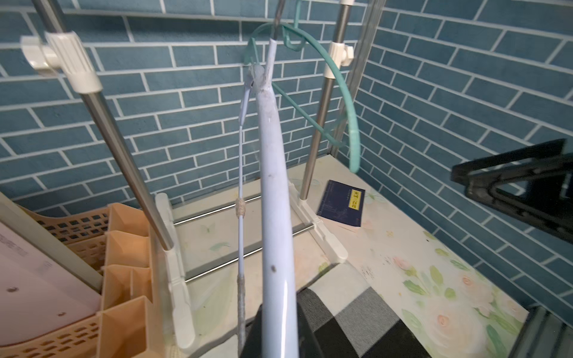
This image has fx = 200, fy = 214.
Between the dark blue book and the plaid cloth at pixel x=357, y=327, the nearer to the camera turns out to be the plaid cloth.
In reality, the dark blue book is 0.133 m wide.
